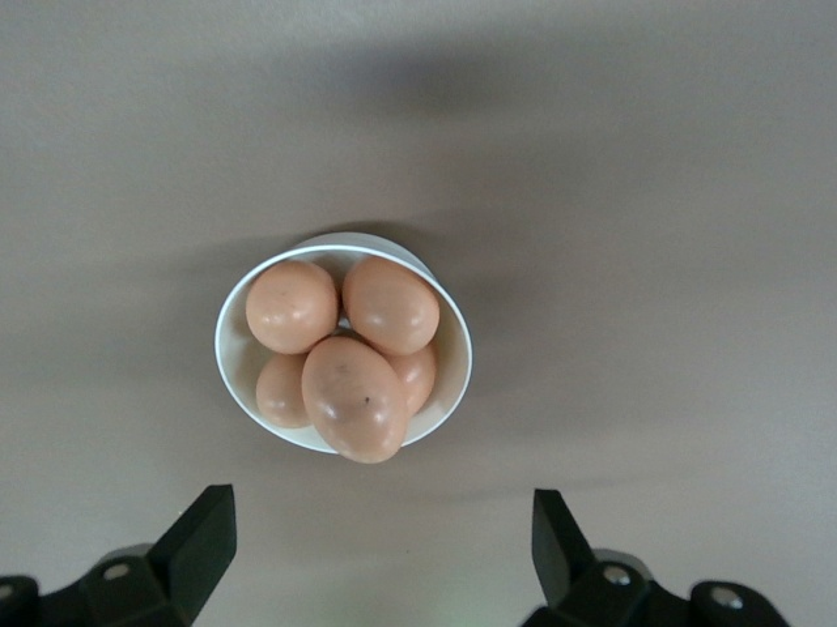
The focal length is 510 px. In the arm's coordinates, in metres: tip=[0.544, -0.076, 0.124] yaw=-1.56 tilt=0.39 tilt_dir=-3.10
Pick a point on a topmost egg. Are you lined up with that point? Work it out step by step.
Topmost egg: at (390, 306)
Going straight down, the gripper lands at: (392, 388)
Gap right in the image ≈ -0.001 m
Gap up in the image ≈ 0.029 m
Image right, in the arm's axes = (cos(yaw), sin(yaw)) = (cos(-1.56), sin(-1.56)) = (0.011, -1.000)
Image up, in the arm's axes = (-sin(yaw), cos(yaw)) = (1.000, 0.011)
Move = gap right · image right + gap up · image up = -0.001 · (0.011, -1.000) + 0.029 · (1.000, 0.011) = (0.029, 0.001) m
Goal = tip + move = (0.544, -0.076) + (0.029, 0.001) = (0.573, -0.075) m
Distance to move = √(0.029² + 0.001²) = 0.029 m
Lined up (within 0.02 m)? 0.029 ≥ 0.02, so no
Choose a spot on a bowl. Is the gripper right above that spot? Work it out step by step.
Bowl: at (451, 340)
Going straight down, the gripper lands at: (392, 388)
Gap right in the image ≈ 0.028 m
Gap up in the image ≈ 0.002 m
Image right, in the arm's axes = (cos(yaw), sin(yaw)) = (cos(-1.56), sin(-1.56)) = (0.011, -1.000)
Image up, in the arm's axes = (-sin(yaw), cos(yaw)) = (1.000, 0.011)
Move = gap right · image right + gap up · image up = 0.028 · (0.011, -1.000) + 0.002 · (1.000, 0.011) = (0.002, -0.028) m
Goal = tip + move = (0.544, -0.076) + (0.002, -0.028) = (0.546, -0.104) m
Distance to move = √(0.002² + (-0.028)²) = 0.028 m
Lined up (within 0.02 m)? 0.028 ≥ 0.02, so no
